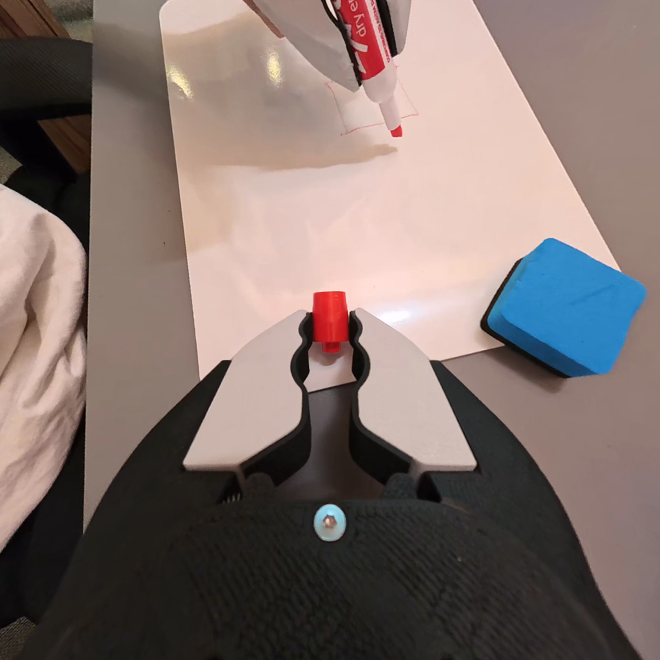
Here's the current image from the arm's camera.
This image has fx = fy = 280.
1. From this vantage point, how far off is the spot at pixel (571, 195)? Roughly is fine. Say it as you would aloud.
Sixteen centimetres
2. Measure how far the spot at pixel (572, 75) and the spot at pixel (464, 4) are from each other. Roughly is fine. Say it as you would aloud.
Ten centimetres
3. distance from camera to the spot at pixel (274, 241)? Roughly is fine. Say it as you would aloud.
Sixteen centimetres
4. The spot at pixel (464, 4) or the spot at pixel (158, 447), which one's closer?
The spot at pixel (158, 447)
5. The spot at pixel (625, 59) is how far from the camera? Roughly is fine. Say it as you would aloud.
Nineteen centimetres
